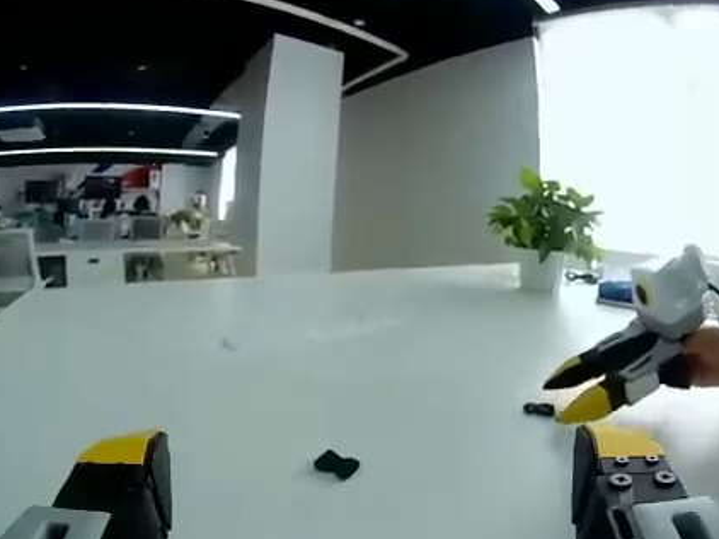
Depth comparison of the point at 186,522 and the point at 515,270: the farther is the point at 515,270.
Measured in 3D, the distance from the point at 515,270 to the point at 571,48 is 77.6 in.
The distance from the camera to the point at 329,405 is 13.4 in.
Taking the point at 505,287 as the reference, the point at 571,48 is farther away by 36.8 in.
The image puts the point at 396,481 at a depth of 8.9 in.
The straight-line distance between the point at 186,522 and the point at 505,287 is 43.7 in.
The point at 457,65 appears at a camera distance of 113.6 in.
